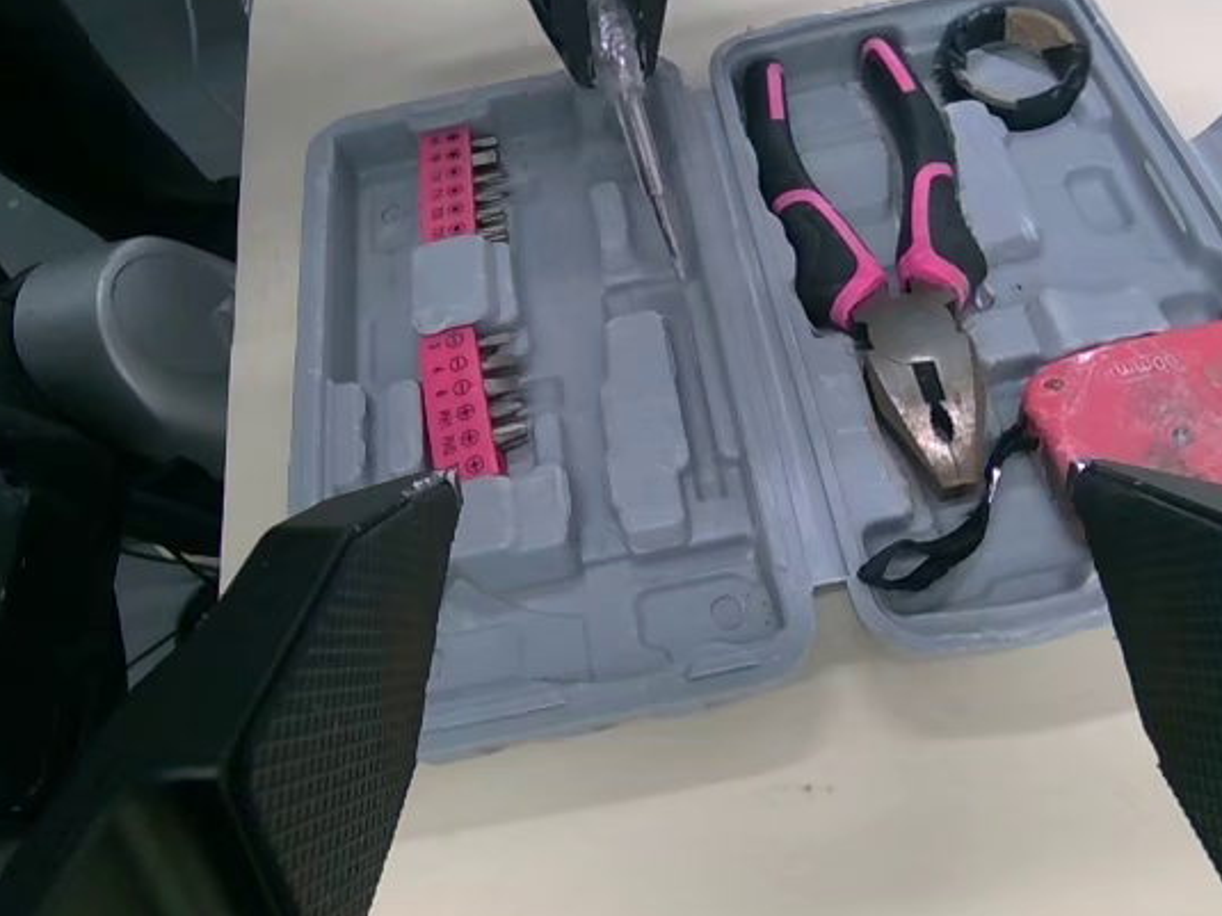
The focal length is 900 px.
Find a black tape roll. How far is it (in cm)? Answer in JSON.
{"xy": [1026, 28], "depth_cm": 27.8}
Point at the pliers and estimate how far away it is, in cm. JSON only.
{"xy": [919, 364], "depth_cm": 22.1}
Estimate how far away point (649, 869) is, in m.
0.187
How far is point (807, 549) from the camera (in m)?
0.202
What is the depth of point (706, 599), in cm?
20.6
